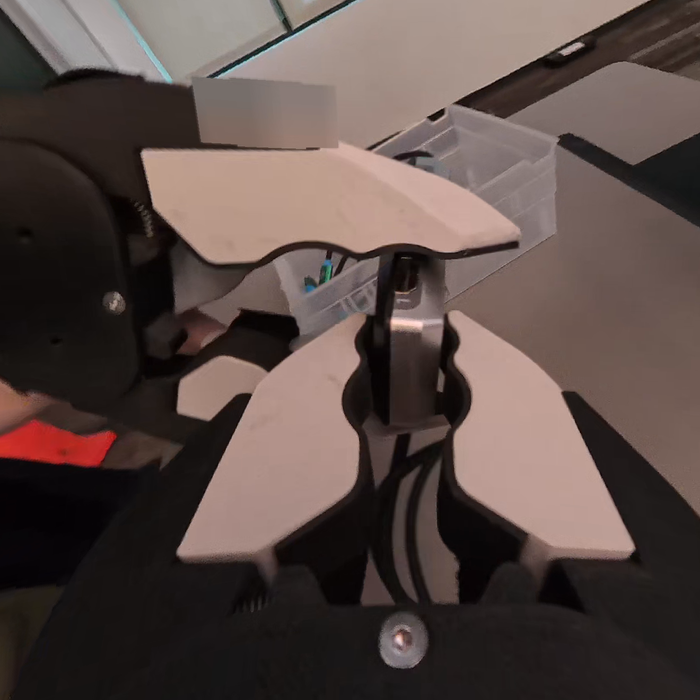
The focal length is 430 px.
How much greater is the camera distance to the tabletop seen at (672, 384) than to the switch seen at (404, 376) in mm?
About 165 millimeters further away.
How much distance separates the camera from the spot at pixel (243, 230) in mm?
109 millimeters or so.
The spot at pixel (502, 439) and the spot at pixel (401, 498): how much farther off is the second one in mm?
By about 243 millimeters.
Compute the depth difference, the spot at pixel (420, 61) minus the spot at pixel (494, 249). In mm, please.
Around 2364 millimeters deeper.
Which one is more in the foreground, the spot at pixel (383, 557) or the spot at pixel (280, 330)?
The spot at pixel (280, 330) sits closer.
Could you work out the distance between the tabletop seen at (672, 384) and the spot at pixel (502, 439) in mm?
277 millimeters or so.
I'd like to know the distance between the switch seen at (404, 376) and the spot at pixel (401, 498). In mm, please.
About 241 millimeters, straight-line.
